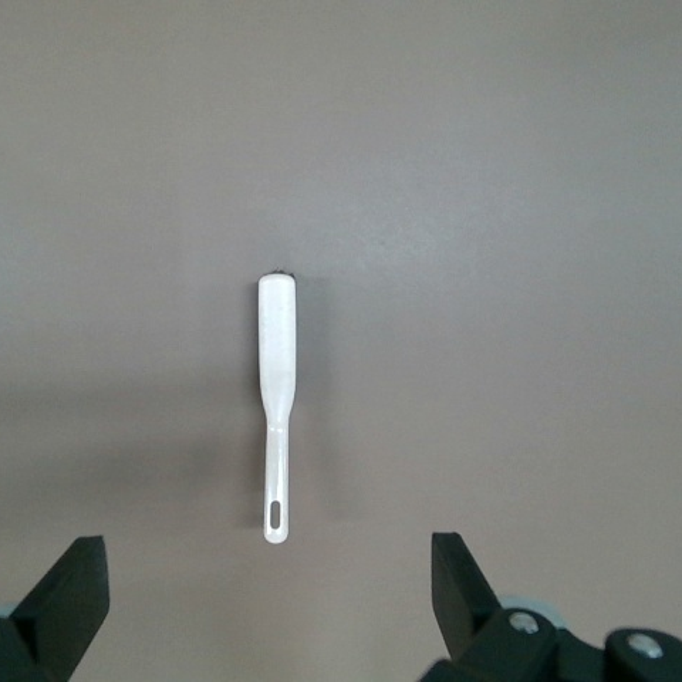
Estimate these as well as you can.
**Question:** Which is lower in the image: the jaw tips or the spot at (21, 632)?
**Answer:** The spot at (21, 632) is lower in the image.

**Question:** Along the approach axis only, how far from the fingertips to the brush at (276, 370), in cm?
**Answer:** It's 42.3 cm.

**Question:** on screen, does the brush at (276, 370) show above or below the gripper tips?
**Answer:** In the image, the brush at (276, 370) is above the gripper tips.

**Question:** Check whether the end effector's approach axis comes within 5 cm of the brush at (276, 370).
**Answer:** Yes.

